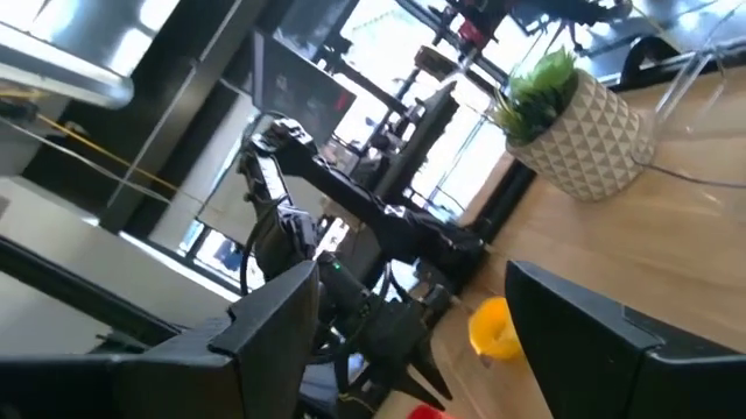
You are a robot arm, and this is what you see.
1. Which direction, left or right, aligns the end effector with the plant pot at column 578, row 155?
Right.
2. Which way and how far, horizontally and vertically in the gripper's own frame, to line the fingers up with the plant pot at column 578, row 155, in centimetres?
Right: 22.4 centimetres, then down: 4.0 centimetres.
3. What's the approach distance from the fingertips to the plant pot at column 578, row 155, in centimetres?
34.3 centimetres.
